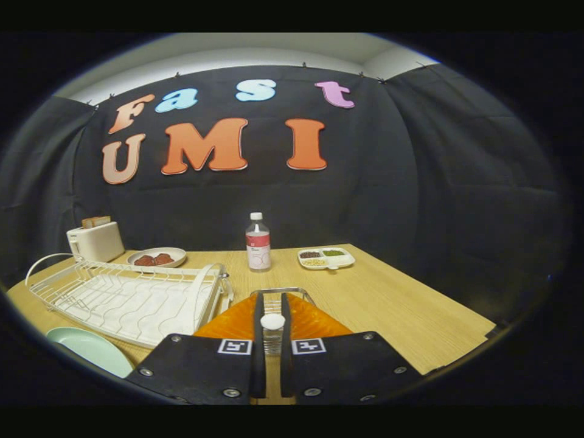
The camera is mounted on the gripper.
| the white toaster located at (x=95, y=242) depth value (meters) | 0.38 |
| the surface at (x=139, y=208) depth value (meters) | 0.62 |
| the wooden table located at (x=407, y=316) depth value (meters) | 0.27 |
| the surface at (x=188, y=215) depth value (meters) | 0.66 |
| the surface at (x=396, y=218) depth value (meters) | 0.78 |
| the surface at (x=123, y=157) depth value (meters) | 0.59 |
